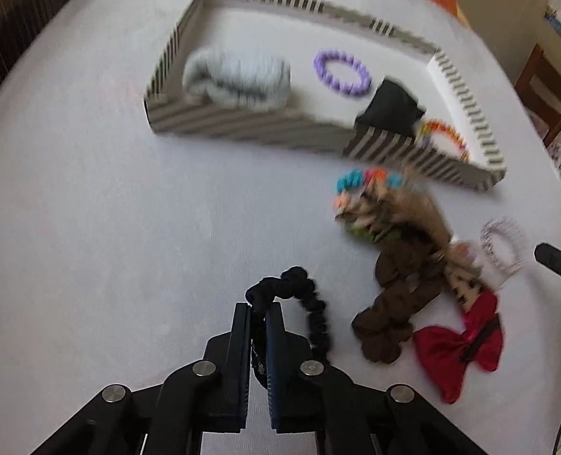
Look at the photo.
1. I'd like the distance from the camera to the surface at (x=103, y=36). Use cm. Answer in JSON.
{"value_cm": 23.0}
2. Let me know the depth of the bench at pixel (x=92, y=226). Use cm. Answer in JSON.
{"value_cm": 15.6}
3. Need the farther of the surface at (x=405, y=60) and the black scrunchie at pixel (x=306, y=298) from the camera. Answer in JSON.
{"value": "surface at (x=405, y=60)"}
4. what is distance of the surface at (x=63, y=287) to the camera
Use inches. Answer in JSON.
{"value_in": 5.4}
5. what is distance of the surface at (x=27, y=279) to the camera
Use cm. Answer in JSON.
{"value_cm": 13.1}
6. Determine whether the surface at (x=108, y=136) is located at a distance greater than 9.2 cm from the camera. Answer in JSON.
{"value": true}
